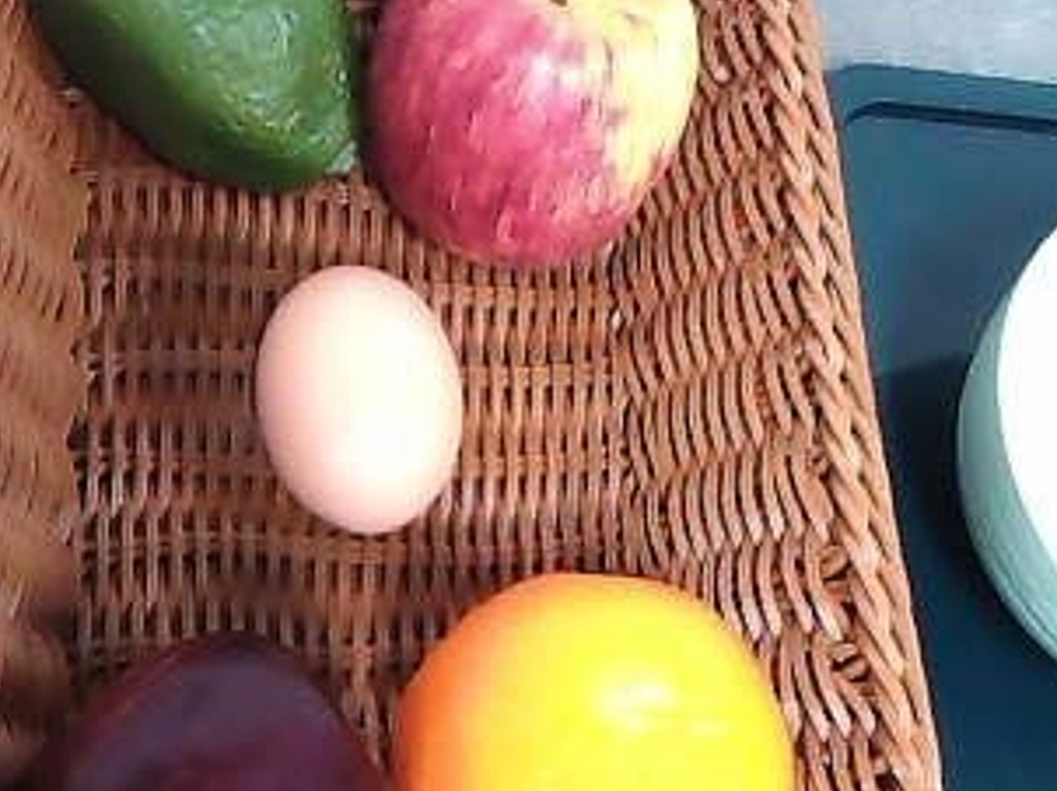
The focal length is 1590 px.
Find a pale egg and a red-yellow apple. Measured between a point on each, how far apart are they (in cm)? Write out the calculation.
Pale egg: pixel (355, 362), depth ≈ 32.4 cm
Red-yellow apple: pixel (533, 64), depth ≈ 32.1 cm
Offset across the image ≈ 7.0 cm
Depth offset = 32.4 − 32.1 = 0.3 cm
Distance = √(offset across the image² + depth offset²) = √(7.0² + 0.3²) = 7.0 cm
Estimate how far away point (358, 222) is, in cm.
37.9
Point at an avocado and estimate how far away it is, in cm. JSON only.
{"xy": [183, 5], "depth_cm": 32.7}
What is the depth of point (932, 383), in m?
0.420
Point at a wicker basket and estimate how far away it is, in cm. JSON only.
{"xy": [673, 390], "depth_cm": 37.3}
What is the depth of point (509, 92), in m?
0.324
